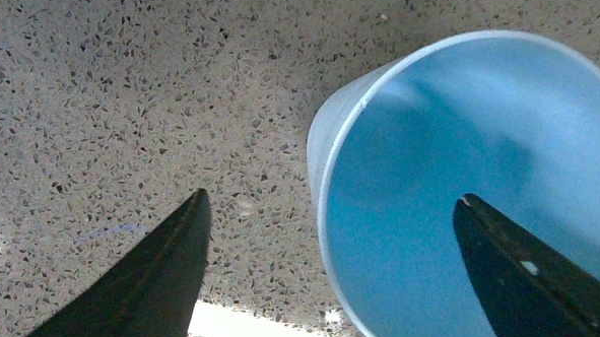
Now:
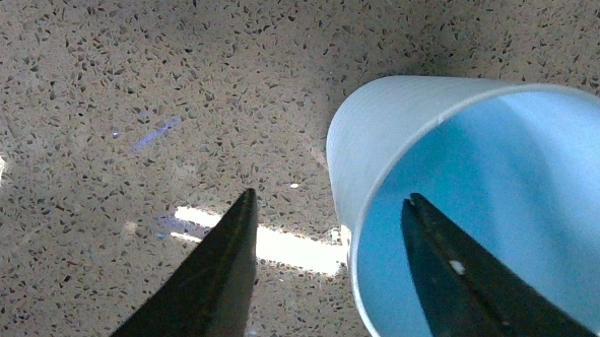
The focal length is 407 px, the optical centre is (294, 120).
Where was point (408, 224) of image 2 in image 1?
on the gripper
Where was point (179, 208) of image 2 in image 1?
out of view
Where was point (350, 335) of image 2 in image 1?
out of view
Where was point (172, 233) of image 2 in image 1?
out of view
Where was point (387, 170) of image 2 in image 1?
moved
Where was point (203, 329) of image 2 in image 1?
on the gripper
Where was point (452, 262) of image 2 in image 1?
on the gripper
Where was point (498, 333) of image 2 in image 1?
on the gripper
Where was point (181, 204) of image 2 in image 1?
out of view
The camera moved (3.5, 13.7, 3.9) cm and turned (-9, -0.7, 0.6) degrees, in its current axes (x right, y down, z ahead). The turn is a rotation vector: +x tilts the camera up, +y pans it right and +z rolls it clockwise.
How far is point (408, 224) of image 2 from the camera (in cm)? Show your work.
In image 1: it moves with the camera, so can't triangulate
Estimated depth ≈ 10.1 cm
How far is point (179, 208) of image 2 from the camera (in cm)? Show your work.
In image 1: out of view, so can't triangulate
Estimated depth ≈ 16.9 cm
